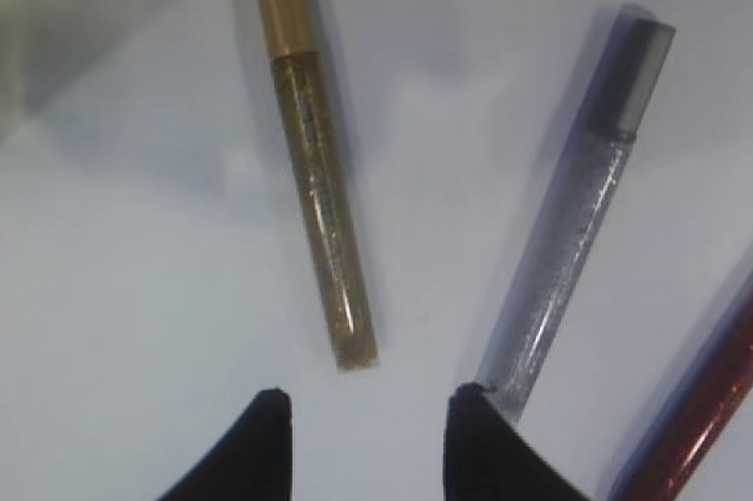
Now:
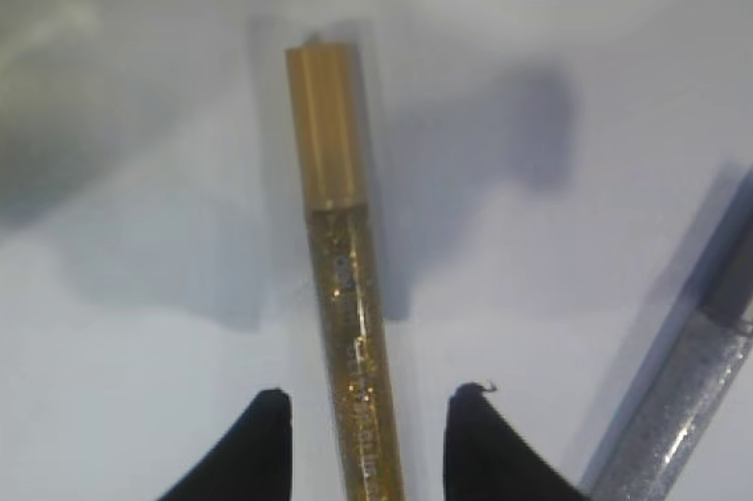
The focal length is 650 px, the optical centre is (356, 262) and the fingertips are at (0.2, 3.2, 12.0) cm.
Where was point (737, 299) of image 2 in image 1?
[613, 112]
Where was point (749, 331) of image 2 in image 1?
[625, 138]
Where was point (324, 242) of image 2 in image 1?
[286, 82]
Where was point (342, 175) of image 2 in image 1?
[295, 23]
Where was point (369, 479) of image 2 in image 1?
[338, 280]
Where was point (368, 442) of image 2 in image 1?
[334, 247]
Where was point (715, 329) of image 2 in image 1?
[599, 140]
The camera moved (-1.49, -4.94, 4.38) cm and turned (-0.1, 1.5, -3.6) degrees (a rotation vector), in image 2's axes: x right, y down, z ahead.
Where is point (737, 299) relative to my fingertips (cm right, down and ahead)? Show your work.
Match in image 1: (613, 112)
Lens distortion: small
Without the rotation = (613, 112) rotated by (0.1, -1.5, 3.6) degrees = (602, 128)
Shift in y = 128 - 299 = -171 px
Pixels from centre = 128 - 262 = -134 px
Depth = (focal length * move down - pixels from centre * move ahead) / shift = (650 * (-4.94) - (-134) * 4.38) / (-171) = (-3211 - (-586.92)) / (-171) = -2624.08 / (-171) = 15.3 cm
Right of the camera = (x - centre x) * depth / focal length = (737 - 356) * 15.3 / 650 = 9.0 cm
Down from the camera = (y - centre y) * depth / focal length = (299 - 262) * 15.3 / 650 = 0.9 cm
Offset = (right, down, depth) - fingertips = (9.0, 0.9, 15.3) - (0.2, 3.2, 12.0) = (8.8, -2.3, 3.3) cm
Between the fingers? no
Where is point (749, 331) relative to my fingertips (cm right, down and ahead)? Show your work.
Match in image 1: (625, 138)
Lens distortion: small
Without the rotation = (625, 138) rotated by (0.1, -1.5, 3.6) degrees = (613, 155)
Shift in y = 155 - 331 = -176 px
Pixels from centre = 155 - 262 = -107 px
Depth = (focal length * move down - pixels from centre * move ahead) / shift = (650 * (-4.94) - (-107) * 4.38) / (-176) = (-3211 - (-468.66)) / (-176) = -2742.34 / (-176) = 15.6 cm
Right of the camera = (x - centre x) * depth / focal length = (749 - 356) * 15.6 / 650 = 9.4 cm
Down from the camera = (y - centre y) * depth / focal length = (331 - 262) * 15.6 / 650 = 1.7 cm
Offset = (right, down, depth) - fingertips = (9.4, 1.7, 15.6) - (0.2, 3.2, 12.0) = (9.2, -1.5, 3.6) cm
Between the fingers? no
